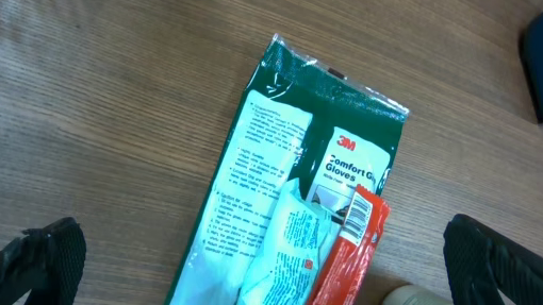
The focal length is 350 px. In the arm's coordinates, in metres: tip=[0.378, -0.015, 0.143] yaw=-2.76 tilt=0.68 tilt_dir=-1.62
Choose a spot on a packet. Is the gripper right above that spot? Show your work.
Packet: pixel (314, 133)
Going straight down, the gripper lands at: (192, 195)
Error right in the picture ≈ 0.087 m
Error up in the picture ≈ 0.046 m
Picture right, in the arm's axes = (cos(yaw), sin(yaw)) = (cos(-2.76), sin(-2.76)) = (-0.928, -0.372)
Picture up, in the arm's axes = (-sin(yaw), cos(yaw)) = (0.372, -0.928)
Move = error right * picture right + error up * picture up = 0.087 * (-0.928, -0.372) + 0.046 * (0.372, -0.928) = (-0.064, -0.075) m
Target = tip + move = (0.378, -0.015) + (-0.064, -0.075) = (0.314, -0.090) m
Distance to move = sqrt((-0.064)^2 + (-0.075)^2) = 0.099 m
Lined up (within 0.02 m)? 0.099 >= 0.02, so no
